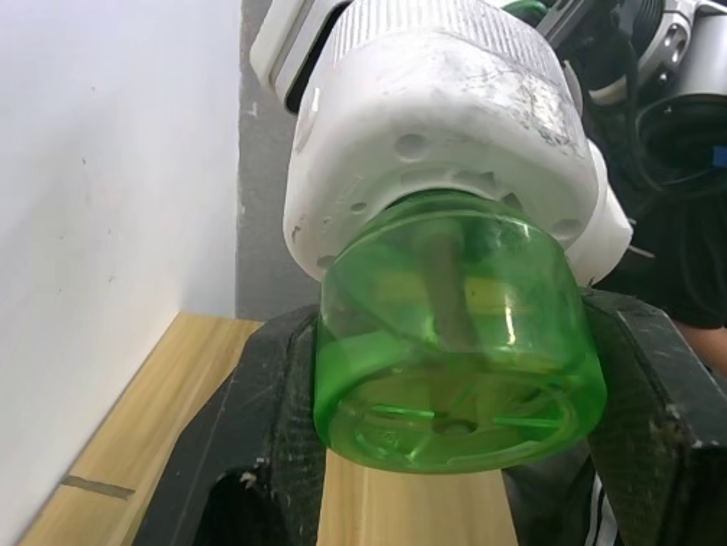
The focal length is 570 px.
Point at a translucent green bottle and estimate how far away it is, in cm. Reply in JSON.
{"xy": [456, 366], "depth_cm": 7.1}
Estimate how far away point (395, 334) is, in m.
0.073
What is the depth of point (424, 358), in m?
0.071
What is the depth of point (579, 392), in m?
0.076
